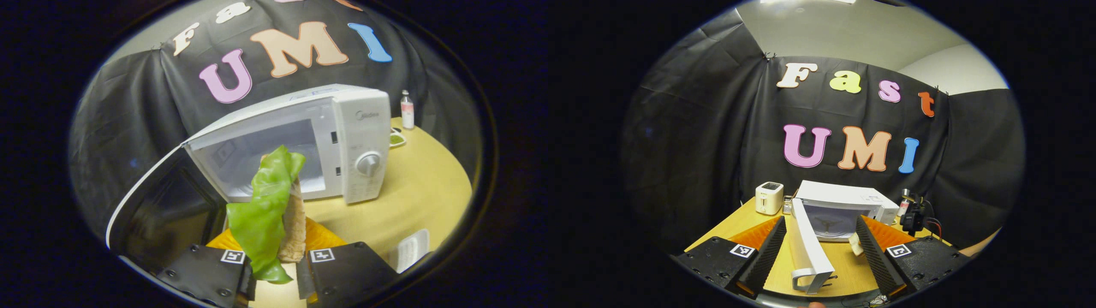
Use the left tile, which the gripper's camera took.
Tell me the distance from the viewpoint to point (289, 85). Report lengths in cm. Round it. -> 53
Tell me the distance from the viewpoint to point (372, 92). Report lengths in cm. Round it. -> 14
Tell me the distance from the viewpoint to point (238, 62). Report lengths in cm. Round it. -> 48
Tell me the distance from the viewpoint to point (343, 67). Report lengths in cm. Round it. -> 42
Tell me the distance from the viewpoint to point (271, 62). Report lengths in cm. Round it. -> 47
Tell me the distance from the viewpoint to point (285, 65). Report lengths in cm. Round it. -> 47
